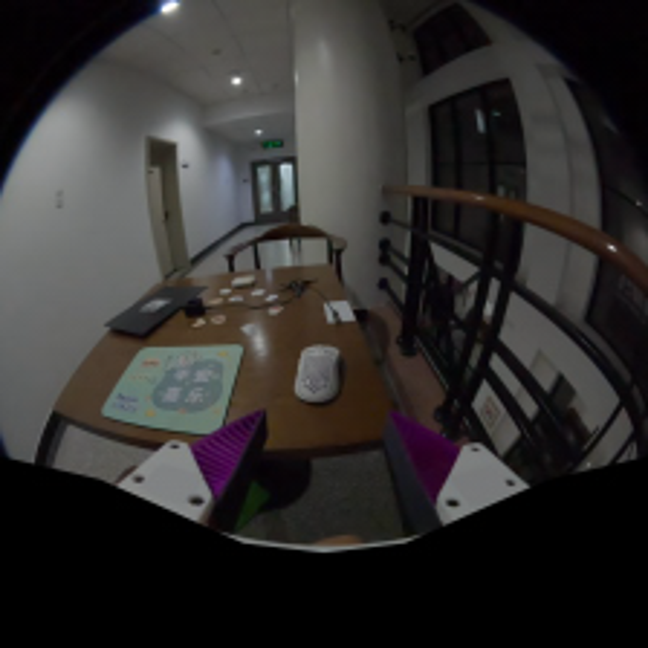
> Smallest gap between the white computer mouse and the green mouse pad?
Approx. 105 mm.
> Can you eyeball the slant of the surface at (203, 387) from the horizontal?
Approx. 1 deg.
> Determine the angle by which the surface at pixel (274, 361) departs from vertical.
Approx. 90 deg.
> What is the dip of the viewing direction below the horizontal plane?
Approx. 31 deg.
